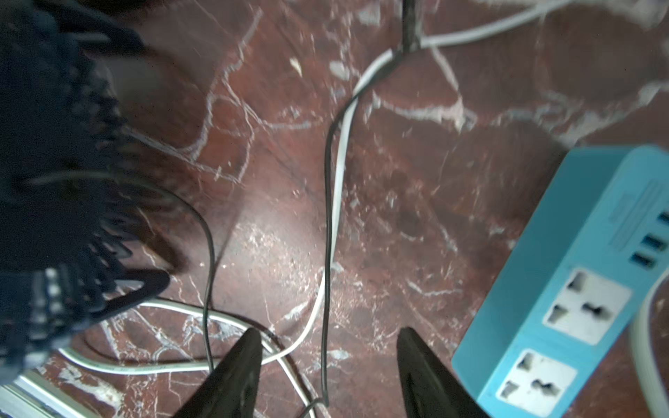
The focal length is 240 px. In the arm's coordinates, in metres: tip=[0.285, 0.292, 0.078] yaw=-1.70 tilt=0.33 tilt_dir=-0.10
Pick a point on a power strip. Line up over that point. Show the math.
Power strip: at (586, 263)
Spot straight below the gripper: (330, 273)
Gap right in the picture ≈ 0.133 m
Gap up in the picture ≈ 0.019 m
Picture right, in the arm's axes = (cos(yaw), sin(yaw)) = (cos(-1.70), sin(-1.70)) = (-0.129, -0.992)
Picture up, in the arm's axes = (-sin(yaw), cos(yaw)) = (0.992, -0.129)
Move = gap right · picture right + gap up · picture up = 0.133 · (-0.129, -0.992) + 0.019 · (0.992, -0.129) = (0.002, -0.134) m
Goal = tip + move = (0.285, 0.292) + (0.002, -0.134) = (0.287, 0.158) m
Distance to move = √(0.002² + (-0.134)²) = 0.134 m
Already lined up (within 0.02 m)? 0.134 ≥ 0.02, so no
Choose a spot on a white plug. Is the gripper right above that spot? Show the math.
White plug: at (540, 378)
Spot straight below the gripper: (330, 273)
Gap right in the picture ≈ 0.121 m
Gap up in the picture ≈ -0.046 m
Picture right, in the arm's axes = (cos(yaw), sin(yaw)) = (cos(-1.70), sin(-1.70)) = (-0.129, -0.992)
Picture up, in the arm's axes = (-sin(yaw), cos(yaw)) = (0.992, -0.129)
Move = gap right · picture right + gap up · picture up = 0.121 · (-0.129, -0.992) + (-0.046) · (0.992, -0.129) = (-0.061, -0.114) m
Goal = tip + move = (0.285, 0.292) + (-0.061, -0.114) = (0.224, 0.178) m
Distance to move = √((-0.061)² + (-0.114)²) = 0.129 m
Lined up (within 0.02 m)? 0.129 ≥ 0.02, so no
